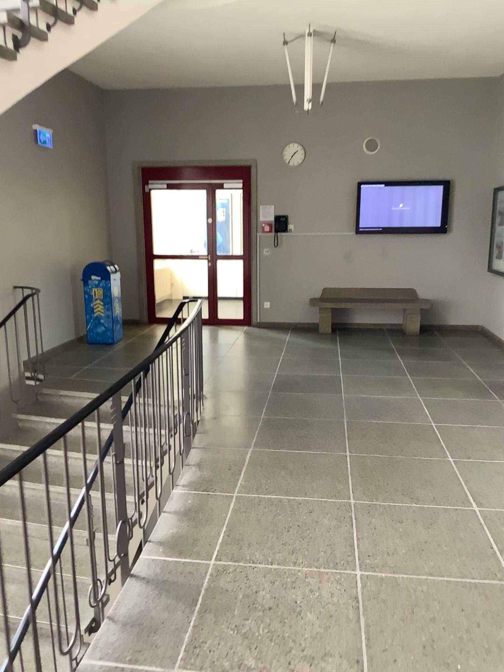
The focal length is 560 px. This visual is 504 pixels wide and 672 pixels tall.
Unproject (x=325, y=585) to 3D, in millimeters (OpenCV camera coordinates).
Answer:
(331, 1142, 2492)

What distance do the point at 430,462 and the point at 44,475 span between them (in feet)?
8.09

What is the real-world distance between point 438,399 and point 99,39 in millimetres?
3869

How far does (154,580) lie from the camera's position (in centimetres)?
254

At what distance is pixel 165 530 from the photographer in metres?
2.95

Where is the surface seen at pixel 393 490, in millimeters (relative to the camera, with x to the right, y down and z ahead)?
(852, 968, 3344)

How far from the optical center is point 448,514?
307 cm

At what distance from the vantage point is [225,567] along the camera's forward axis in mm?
2629

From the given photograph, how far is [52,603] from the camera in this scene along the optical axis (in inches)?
90.4

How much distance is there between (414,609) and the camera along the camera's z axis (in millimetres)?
2338

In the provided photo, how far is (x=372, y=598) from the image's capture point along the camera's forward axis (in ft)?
7.89

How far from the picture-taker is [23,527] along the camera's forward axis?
8.84 feet

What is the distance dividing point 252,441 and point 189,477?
2.31 feet

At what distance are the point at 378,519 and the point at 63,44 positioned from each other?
3.25 meters

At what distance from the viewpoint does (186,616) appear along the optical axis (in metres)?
2.31

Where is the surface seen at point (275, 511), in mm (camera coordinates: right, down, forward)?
(137, 1018, 3113)

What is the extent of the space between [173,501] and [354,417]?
187 centimetres
